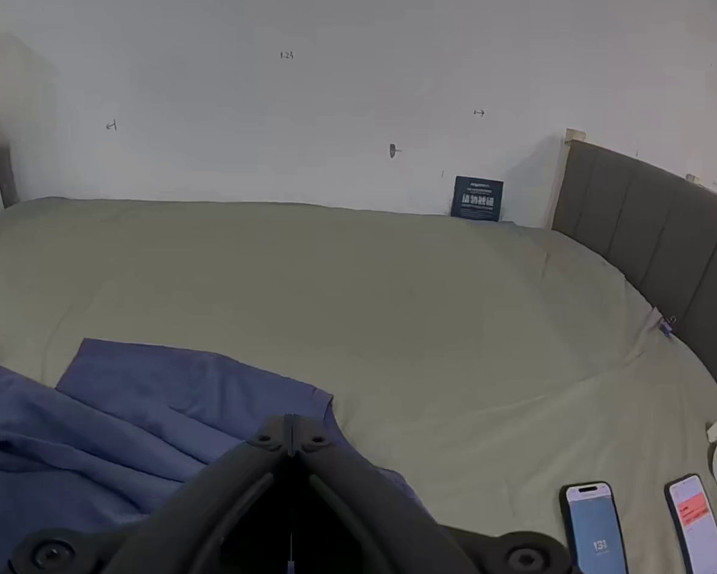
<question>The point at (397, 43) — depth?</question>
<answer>865 mm</answer>
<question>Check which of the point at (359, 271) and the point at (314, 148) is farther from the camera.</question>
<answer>the point at (314, 148)</answer>
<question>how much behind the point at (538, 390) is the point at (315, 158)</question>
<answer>604 mm</answer>
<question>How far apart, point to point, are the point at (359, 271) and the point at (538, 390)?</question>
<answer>395 mm</answer>
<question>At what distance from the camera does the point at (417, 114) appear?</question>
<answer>979 mm</answer>
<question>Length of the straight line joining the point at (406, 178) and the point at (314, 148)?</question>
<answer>309 mm</answer>
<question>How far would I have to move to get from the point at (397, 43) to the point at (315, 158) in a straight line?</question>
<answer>446 mm</answer>
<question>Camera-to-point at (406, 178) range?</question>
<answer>1080 mm</answer>
